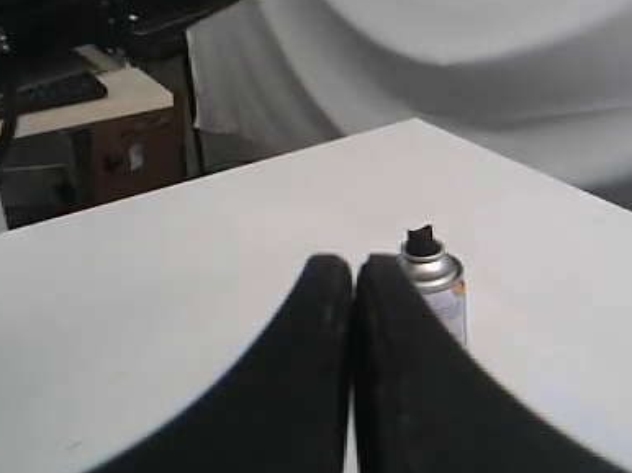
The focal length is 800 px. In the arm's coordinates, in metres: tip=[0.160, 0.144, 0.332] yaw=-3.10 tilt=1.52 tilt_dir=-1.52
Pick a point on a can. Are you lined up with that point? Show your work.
Can: at (433, 269)
Spot straight below the gripper: below the image
Error right in the image ≈ 0.044 m
Error up in the image ≈ 0.368 m
Image right, in the arm's axes = (cos(yaw), sin(yaw)) = (cos(-3.10), sin(-3.10)) = (-0.999, -0.042)
Image up, in the arm's axes = (-sin(yaw), cos(yaw)) = (0.042, -0.999)
Move = error right × image right + error up × image up = 0.044 × (-0.999, -0.042) + 0.368 × (0.042, -0.999) = (-0.028, -0.369) m
Target = tip + move = (0.160, 0.144) + (-0.028, -0.369) = (0.132, -0.225) m
Distance to move = √((-0.028)² + (-0.369)²) = 0.370 m
Lined up (within 0.02 m)? 0.370 ≥ 0.02, so no
